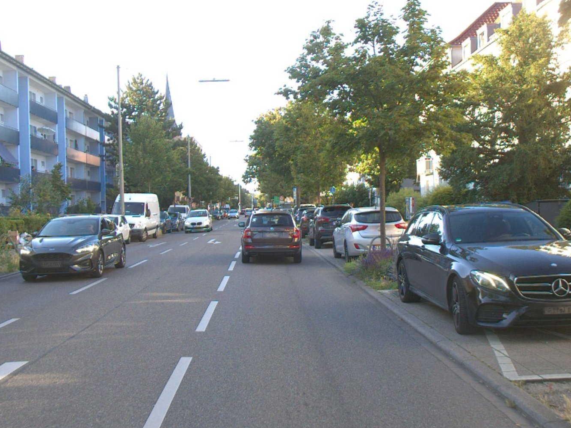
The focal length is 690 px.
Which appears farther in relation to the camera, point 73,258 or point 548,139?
point 548,139

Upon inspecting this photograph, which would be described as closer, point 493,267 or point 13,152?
point 493,267

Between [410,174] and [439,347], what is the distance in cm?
5673

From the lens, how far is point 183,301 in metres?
11.5

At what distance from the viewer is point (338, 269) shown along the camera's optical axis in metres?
17.2

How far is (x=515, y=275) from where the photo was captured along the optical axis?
300 inches

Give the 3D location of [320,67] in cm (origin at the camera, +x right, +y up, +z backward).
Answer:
(87, 345, -1709)

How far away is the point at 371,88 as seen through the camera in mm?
16785

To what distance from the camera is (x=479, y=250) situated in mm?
8325

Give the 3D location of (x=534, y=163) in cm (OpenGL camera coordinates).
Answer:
(894, 175, -2493)

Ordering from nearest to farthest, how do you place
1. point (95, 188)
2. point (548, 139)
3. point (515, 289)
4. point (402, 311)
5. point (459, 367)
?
point (459, 367) → point (515, 289) → point (402, 311) → point (548, 139) → point (95, 188)

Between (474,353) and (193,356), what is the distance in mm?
2925

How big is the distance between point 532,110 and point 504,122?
61.2 inches

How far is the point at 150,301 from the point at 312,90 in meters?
6.99

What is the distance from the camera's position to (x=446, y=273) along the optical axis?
28.5ft

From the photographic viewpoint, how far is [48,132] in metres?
60.8

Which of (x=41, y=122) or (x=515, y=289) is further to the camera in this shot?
(x=41, y=122)

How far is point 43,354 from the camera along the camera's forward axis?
7.38 metres

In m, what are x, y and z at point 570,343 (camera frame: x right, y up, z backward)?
(3.01, -1.30, -7.35)

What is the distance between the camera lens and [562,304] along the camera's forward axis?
24.5ft

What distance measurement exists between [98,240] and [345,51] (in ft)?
25.4

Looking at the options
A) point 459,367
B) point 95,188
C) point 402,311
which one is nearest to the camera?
point 459,367

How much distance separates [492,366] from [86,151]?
75.1 m
